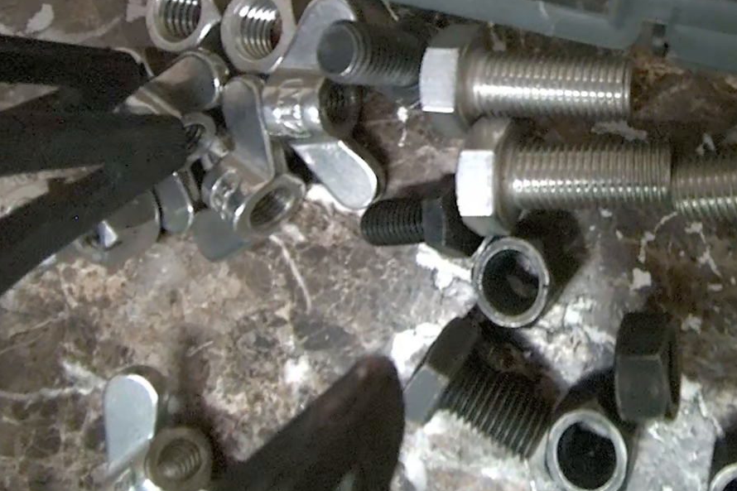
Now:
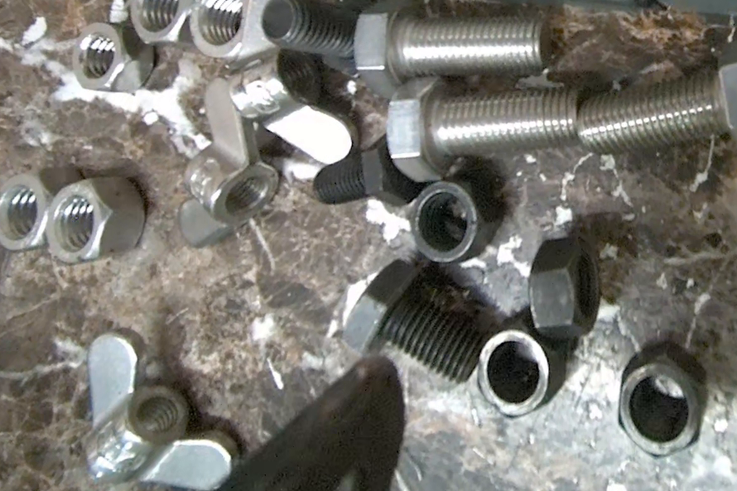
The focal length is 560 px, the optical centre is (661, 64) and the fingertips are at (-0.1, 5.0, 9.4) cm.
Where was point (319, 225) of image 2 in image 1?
[362, 264]
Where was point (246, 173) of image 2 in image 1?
[271, 185]
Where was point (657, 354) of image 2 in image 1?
out of view
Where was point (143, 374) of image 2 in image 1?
[164, 414]
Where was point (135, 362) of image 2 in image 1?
[156, 403]
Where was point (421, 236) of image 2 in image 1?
[483, 293]
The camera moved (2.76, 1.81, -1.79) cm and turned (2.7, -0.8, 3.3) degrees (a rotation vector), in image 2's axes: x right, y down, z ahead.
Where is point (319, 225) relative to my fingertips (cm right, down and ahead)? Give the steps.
In image 1: (362, 264)
Lens distortion: small
With the camera's turn undone = (362, 264) rotated by (-2.7, 0.8, -3.3) degrees = (379, 310)
Shift in y = 310 - 225 = 85 px
Pixels from centre = 310 - 64 = 246 px
Depth = (focal length × move down - pixels from centre × move ahead) / shift = (560 × 1.81 - 246 × (-1.79)) / 85 = (1013.6 - (-440.34)) / 85 = 1453.94 / 85 = 17.1 cm
Right of the camera ≈ -10.5 cm
Down from the camera ≈ 4.6 cm
Offset = (right, down, depth) - fingertips = (-10.5, 4.6, 17.1) - (-0.1, 5.0, 9.4) = (-10.4, -0.4, 7.7) cm
Would the fingertips close on that exact spot? no
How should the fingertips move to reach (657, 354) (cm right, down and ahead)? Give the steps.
In image 1: out of view, so can't triangulate
Depth ≈ 14.0 cm
Right of the camera ≈ -0.1 cm
Down from the camera ≈ 6.8 cm
Offset = (right, down, depth) - fingertips = (-0.1, 6.8, 14.0) - (-0.1, 5.0, 9.4) = (0.0, 1.8, 4.6) cm
Would the fingertips close on that exact spot? no
